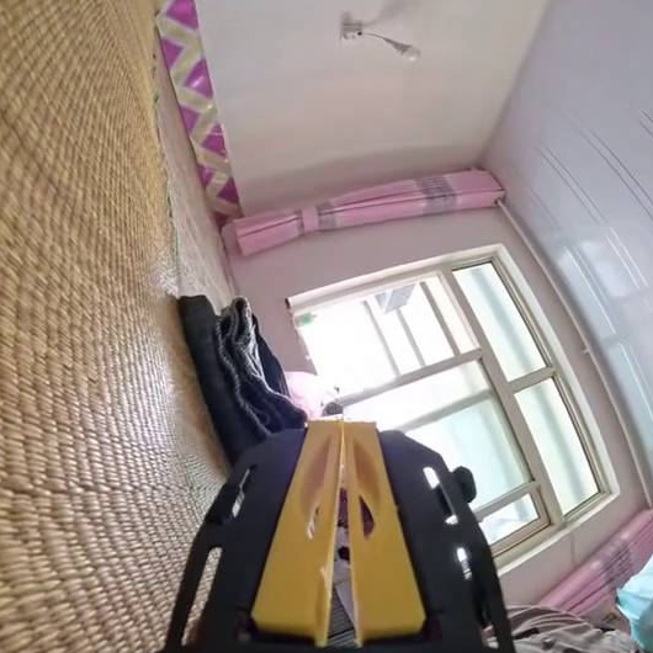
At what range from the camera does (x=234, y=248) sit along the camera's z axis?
2.621m

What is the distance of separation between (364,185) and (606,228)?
1.931 m

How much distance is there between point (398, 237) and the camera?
2765 millimetres

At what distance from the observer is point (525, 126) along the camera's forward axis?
2.383m

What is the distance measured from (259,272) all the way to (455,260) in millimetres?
1569

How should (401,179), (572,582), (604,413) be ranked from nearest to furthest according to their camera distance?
(572,582), (604,413), (401,179)

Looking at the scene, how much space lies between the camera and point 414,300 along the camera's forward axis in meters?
2.767

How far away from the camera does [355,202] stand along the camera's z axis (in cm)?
265.4

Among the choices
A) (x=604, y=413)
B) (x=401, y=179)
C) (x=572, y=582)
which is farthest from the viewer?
(x=401, y=179)

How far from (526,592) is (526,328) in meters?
2.067

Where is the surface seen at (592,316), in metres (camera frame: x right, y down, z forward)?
(2.054, -0.196, 2.265)

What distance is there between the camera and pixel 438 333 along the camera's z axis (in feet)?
8.644

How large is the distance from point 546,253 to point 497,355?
3.353 feet

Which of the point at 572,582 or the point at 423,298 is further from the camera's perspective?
the point at 423,298

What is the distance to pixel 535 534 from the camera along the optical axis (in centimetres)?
190.3

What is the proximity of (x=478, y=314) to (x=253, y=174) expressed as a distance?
2.035 m

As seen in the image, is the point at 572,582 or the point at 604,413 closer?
the point at 572,582

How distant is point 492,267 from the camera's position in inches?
113.77

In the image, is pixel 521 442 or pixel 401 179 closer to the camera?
pixel 521 442

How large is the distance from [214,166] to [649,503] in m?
4.101

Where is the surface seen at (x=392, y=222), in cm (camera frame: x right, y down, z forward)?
(52.6, -87.0, 282.3)

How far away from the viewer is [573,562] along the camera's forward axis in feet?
5.524

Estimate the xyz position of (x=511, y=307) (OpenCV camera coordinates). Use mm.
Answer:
(1558, -223, 2726)
